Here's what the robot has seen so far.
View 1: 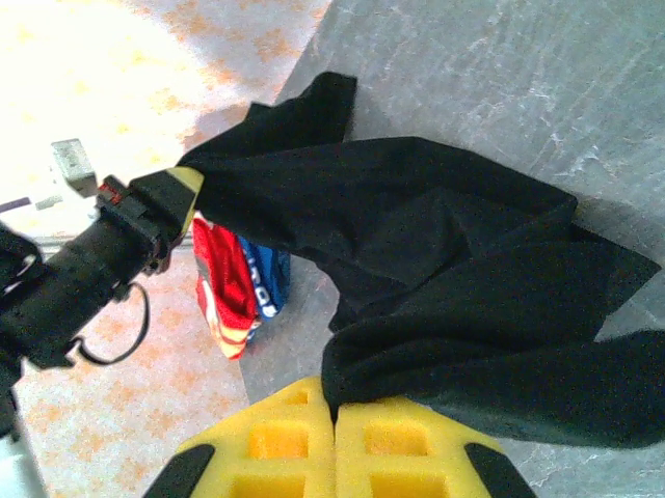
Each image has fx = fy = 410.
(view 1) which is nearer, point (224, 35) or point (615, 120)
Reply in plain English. Between point (224, 35) and point (615, 120), the one closer to the camera is point (615, 120).
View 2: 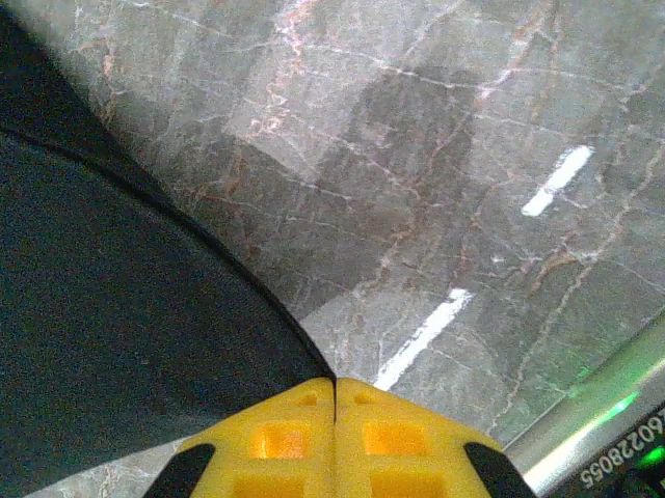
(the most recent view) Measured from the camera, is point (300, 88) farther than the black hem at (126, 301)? no
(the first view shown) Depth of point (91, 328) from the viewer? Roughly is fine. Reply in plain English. Along the camera's viewing axis, point (91, 328) is 83 cm out.
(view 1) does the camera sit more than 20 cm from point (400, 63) yes
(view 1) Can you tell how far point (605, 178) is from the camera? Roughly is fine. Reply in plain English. Along the camera's viewing axis, point (605, 178) is 30 cm out.
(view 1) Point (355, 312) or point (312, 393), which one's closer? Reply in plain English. Out of point (312, 393) and point (355, 312), closest to the camera is point (312, 393).
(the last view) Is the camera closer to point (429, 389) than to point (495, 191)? no
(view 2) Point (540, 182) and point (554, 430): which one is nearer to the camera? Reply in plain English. Weighing point (540, 182) against point (554, 430) for camera distance, the nearer is point (540, 182).
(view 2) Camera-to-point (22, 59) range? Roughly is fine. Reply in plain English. The distance from the camera to point (22, 59) is 12 cm.
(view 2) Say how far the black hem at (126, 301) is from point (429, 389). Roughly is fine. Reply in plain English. The segment joining the black hem at (126, 301) and point (429, 389) has a length of 11 cm.
